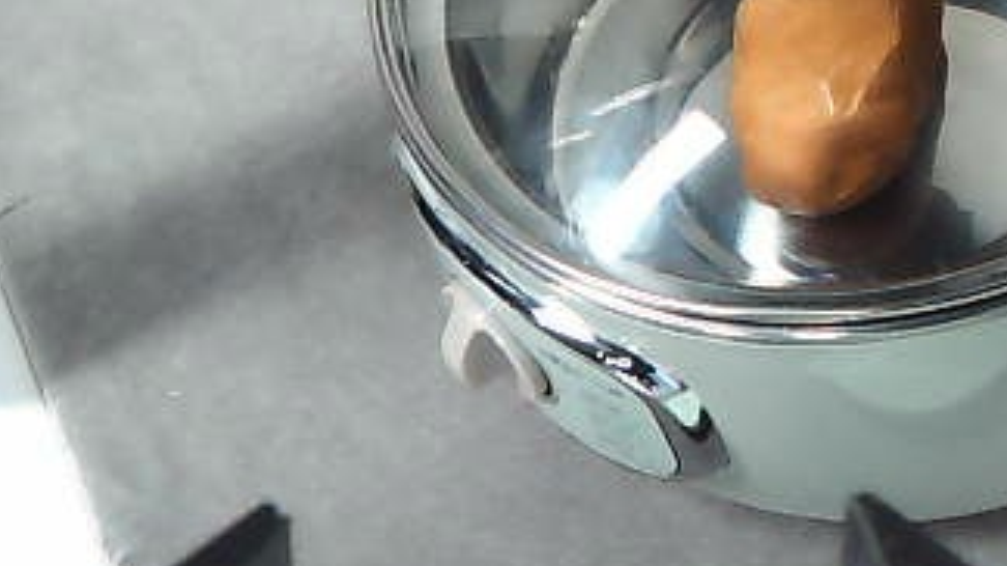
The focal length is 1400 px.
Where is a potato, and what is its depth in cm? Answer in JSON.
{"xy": [834, 76], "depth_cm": 36.2}
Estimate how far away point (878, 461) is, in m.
0.34
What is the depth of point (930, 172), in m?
0.42
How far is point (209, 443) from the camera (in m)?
0.48
